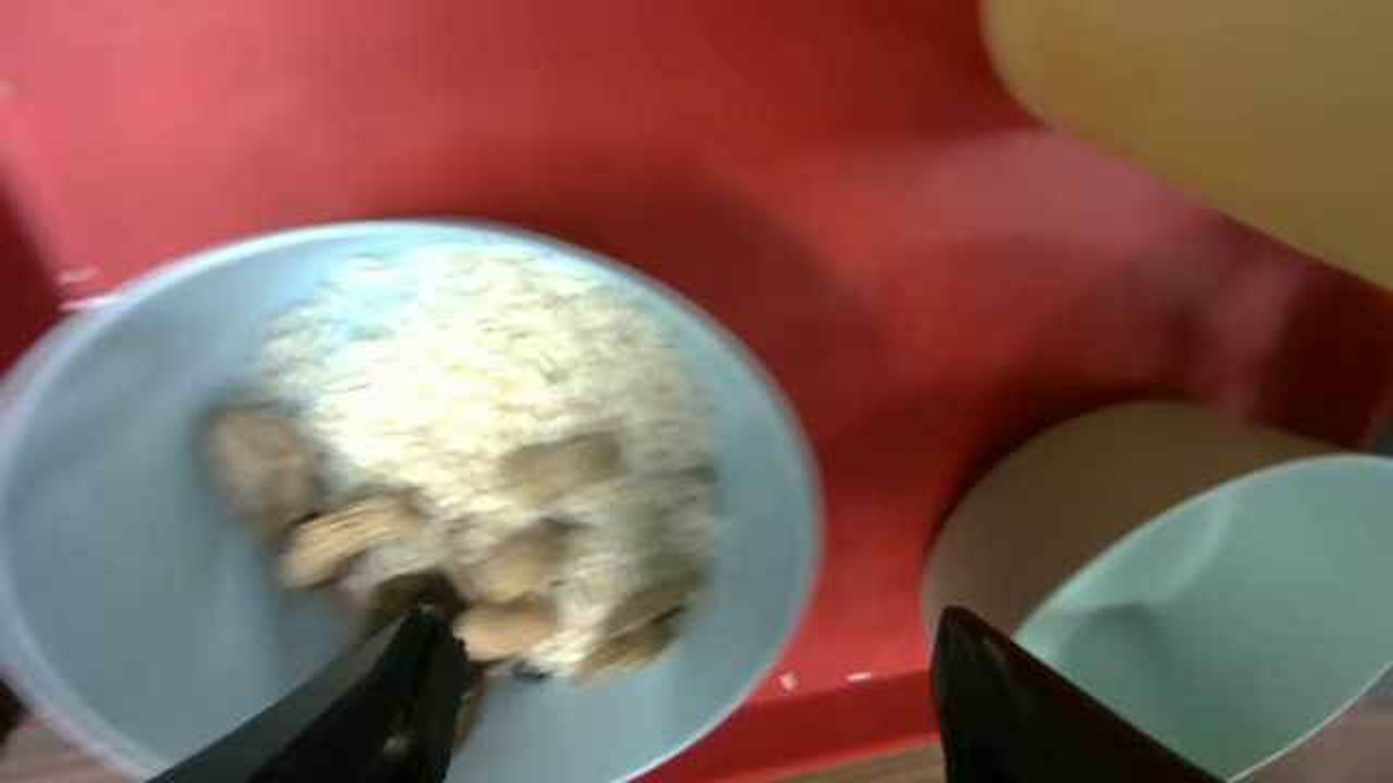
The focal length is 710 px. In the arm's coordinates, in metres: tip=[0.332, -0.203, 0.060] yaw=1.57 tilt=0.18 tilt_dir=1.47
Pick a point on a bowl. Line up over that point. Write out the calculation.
Bowl: at (162, 640)
Going straight down, the gripper lands at: (652, 468)
Error right in the picture ≈ -0.083 m
Error up in the picture ≈ -0.016 m
Picture right, in the arm's axes = (cos(yaw), sin(yaw)) = (cos(1.57), sin(1.57)) = (0.001, 1.000)
Picture up, in the arm's axes = (-sin(yaw), cos(yaw)) = (-1.000, 0.001)
Move = error right · picture right + error up · picture up = -0.083 · (0.001, 1.000) + (-0.016) · (-1.000, 0.001) = (0.016, -0.083) m
Target = tip + move = (0.332, -0.203) + (0.016, -0.083) = (0.348, -0.286) m
Length of the move = √(0.016² + (-0.083)²) = 0.085 m
Lined up already (within 0.02 m)? 0.085 ≥ 0.02, so no
